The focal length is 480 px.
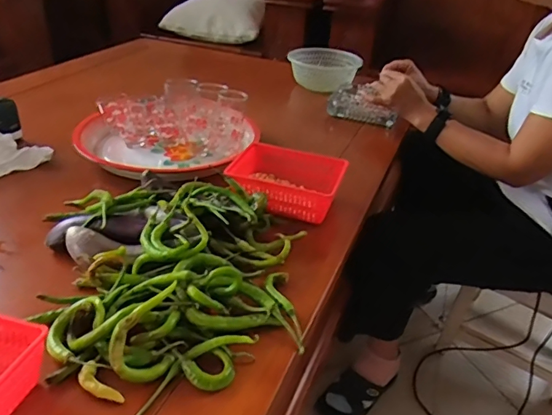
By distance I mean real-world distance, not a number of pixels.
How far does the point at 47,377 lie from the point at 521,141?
2.648 ft

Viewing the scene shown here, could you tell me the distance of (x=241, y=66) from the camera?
159.4 centimetres

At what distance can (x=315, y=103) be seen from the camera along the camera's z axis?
1142 mm

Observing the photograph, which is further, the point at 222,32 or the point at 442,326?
the point at 222,32

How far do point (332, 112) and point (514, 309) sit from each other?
0.812m

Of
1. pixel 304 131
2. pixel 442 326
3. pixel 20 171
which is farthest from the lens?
pixel 442 326

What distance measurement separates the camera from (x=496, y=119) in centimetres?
116.9

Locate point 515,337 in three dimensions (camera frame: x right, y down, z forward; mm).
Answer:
(666, 361, 1340)

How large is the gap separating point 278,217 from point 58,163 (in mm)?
385

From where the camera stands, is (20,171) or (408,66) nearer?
(20,171)

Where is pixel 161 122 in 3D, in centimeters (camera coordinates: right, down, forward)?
(-20.4, -15.2, 86.2)

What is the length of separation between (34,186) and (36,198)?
0.067ft

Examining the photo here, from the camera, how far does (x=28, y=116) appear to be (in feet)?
3.574

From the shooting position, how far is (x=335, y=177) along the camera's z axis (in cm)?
71.8

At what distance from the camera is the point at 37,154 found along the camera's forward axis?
77.8 cm

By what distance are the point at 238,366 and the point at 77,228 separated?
249 mm

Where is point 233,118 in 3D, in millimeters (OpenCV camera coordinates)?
(-75, -159, 864)

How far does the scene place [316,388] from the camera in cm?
106.7

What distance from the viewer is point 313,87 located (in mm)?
1173

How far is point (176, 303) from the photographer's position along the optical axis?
47.4cm

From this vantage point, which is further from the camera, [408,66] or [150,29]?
[150,29]

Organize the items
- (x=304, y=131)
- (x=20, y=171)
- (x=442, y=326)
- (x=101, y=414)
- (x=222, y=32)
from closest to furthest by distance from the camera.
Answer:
1. (x=101, y=414)
2. (x=20, y=171)
3. (x=304, y=131)
4. (x=442, y=326)
5. (x=222, y=32)

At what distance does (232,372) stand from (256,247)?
0.631 feet
